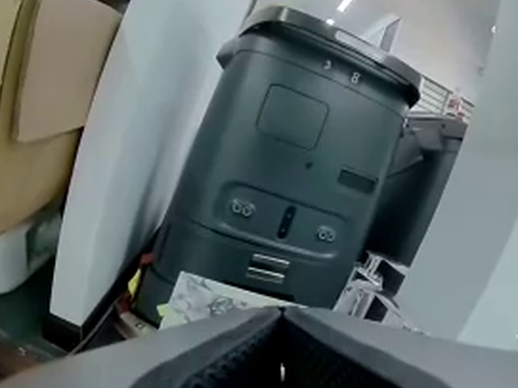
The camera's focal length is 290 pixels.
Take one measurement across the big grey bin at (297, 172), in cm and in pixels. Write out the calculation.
Physical size ≈ 53.1 cm
Opposite edges: (189, 153), (374, 220)
Apparent size = sqrt((374 - 189)^2 + (220 - 153)^2) = 197 px
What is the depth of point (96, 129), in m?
0.561
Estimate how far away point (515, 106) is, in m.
0.532
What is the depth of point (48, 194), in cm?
53.5
